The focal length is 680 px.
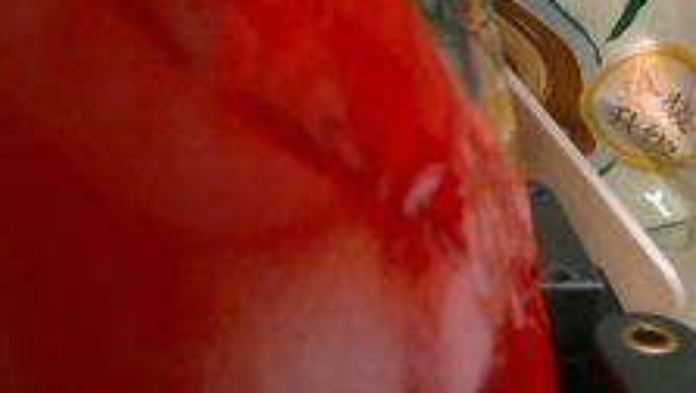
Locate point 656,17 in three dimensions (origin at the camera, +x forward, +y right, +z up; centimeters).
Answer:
(12.2, 5.8, 3.4)

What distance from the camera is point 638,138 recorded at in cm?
13.2

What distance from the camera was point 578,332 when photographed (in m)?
0.08

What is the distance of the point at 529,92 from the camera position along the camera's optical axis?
146 mm

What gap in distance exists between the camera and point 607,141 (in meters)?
0.14

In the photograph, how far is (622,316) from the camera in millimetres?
78

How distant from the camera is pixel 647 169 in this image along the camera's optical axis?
133mm

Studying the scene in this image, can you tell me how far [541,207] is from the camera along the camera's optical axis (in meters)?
0.10

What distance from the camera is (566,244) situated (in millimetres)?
90

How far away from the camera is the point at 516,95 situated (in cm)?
14.4

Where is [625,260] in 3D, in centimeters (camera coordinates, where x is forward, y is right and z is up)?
(12.7, 5.4, -1.2)

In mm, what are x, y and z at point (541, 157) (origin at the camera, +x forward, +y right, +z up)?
(141, 41, 8)
